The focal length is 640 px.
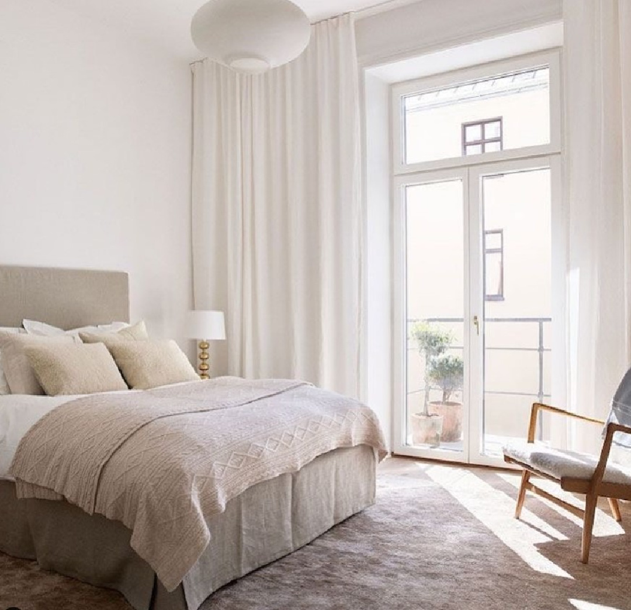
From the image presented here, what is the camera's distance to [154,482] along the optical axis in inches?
87.4

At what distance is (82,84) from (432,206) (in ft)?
8.67

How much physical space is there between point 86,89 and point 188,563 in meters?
3.54

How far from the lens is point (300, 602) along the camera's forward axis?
2365 millimetres

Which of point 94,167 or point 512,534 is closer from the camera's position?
point 512,534

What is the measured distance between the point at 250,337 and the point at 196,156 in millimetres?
1584

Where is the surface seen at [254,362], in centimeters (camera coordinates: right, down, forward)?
(-48, 45, 504)

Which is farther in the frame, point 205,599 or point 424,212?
point 424,212

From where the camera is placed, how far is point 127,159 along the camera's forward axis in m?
4.79

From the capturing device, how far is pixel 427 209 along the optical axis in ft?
15.9

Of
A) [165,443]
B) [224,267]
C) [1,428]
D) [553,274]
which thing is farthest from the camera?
[224,267]

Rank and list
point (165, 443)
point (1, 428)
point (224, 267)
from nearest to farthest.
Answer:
1. point (165, 443)
2. point (1, 428)
3. point (224, 267)

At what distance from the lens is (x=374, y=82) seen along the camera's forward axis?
4797 millimetres

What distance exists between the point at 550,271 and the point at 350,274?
4.43ft

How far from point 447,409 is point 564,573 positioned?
2.17m

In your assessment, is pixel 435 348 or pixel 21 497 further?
pixel 435 348

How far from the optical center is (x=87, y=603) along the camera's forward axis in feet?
7.73

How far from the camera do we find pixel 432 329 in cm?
480

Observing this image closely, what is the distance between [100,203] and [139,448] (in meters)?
2.70

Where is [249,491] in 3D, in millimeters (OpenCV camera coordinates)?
(-265, 751, 2594)

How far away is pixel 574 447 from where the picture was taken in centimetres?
383

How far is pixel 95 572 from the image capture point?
249 cm

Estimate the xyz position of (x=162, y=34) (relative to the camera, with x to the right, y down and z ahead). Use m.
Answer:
(-1.15, -2.03, 4.84)
